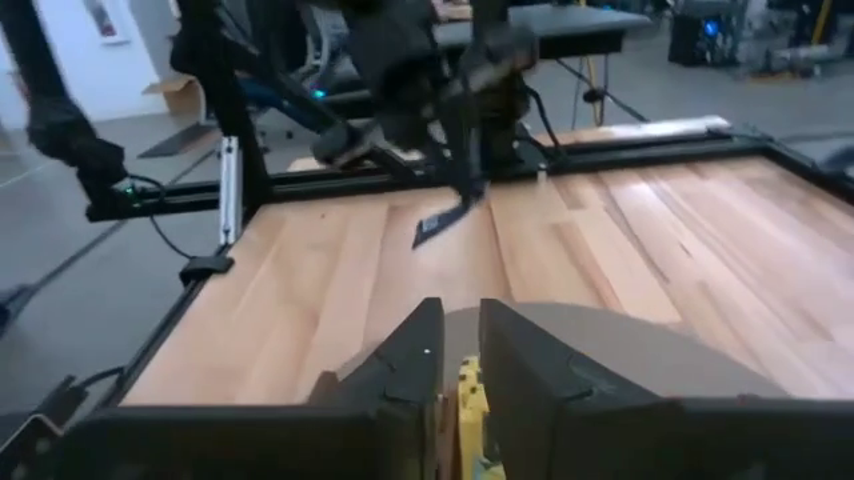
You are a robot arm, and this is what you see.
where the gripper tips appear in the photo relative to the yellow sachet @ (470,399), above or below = Above.
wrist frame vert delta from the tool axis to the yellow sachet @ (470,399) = Down: 11.4 centimeters.
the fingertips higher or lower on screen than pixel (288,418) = Higher.
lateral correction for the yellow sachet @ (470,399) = Right: 1.6 centimeters.
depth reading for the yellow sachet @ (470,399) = 24.5 centimeters.
